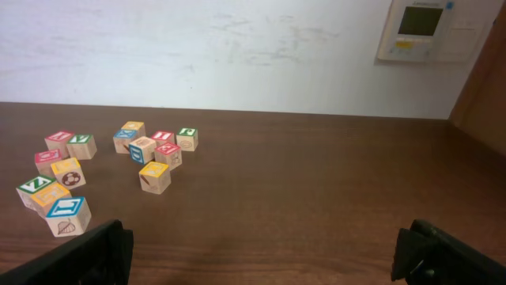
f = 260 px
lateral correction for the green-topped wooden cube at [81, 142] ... Left.
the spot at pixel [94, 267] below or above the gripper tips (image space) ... Below.
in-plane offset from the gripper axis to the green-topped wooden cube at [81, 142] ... 27.0 cm to the left, 9.8 cm down.
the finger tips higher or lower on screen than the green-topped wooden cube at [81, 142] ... Lower.
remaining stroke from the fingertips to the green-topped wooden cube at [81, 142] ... 29.3 cm.
